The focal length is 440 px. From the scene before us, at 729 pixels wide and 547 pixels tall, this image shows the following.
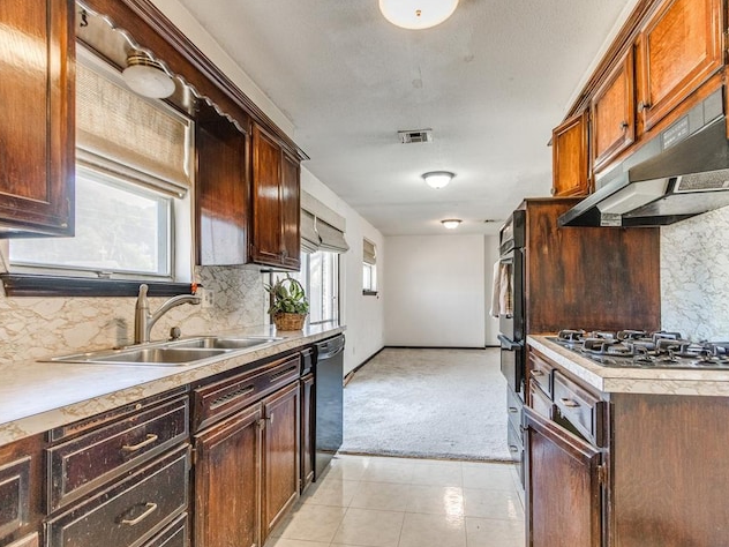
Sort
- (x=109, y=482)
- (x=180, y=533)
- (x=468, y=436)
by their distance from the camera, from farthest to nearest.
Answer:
(x=468, y=436) → (x=180, y=533) → (x=109, y=482)

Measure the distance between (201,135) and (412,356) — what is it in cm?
623

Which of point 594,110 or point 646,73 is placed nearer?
point 646,73

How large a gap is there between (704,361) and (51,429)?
68.5 inches

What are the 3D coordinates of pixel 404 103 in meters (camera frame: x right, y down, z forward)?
(0.25, -1.09, 2.78)

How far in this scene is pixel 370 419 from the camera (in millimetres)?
3939

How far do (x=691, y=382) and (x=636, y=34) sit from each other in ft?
4.44

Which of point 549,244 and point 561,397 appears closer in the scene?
point 561,397

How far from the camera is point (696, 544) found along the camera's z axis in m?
1.22

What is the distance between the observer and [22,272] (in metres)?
1.48

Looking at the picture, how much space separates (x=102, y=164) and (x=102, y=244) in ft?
1.13

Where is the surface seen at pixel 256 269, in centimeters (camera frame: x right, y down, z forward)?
(-73, -3, 297)

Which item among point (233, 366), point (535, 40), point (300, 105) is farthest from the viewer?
point (300, 105)

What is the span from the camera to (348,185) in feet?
15.8

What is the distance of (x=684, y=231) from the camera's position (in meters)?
2.05

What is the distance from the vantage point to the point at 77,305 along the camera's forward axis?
1.66m

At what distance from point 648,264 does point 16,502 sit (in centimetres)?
261

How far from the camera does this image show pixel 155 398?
3.95 ft

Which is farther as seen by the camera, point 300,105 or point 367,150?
point 367,150

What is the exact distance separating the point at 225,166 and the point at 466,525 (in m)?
2.27

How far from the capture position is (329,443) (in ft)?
9.10

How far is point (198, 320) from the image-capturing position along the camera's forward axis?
7.99 ft

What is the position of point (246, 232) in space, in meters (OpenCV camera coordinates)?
(-0.64, -0.22, 2.38)
